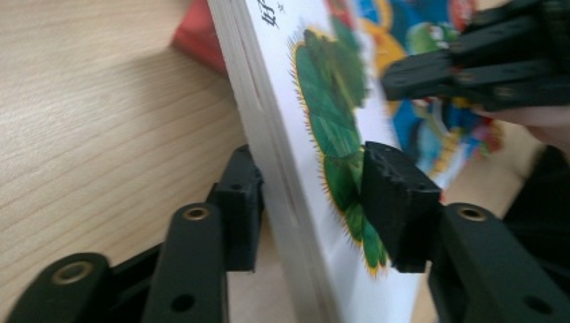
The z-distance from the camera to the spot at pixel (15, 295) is 5 in.
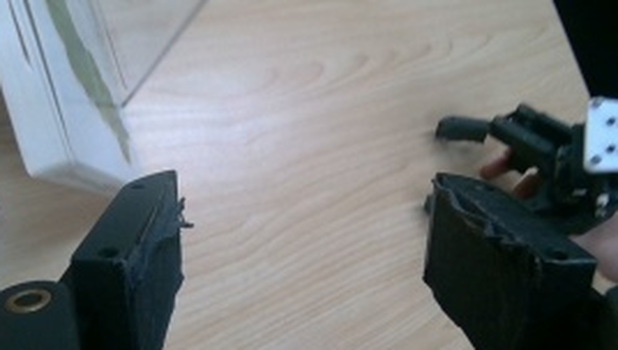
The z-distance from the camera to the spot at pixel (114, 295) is 3 in.
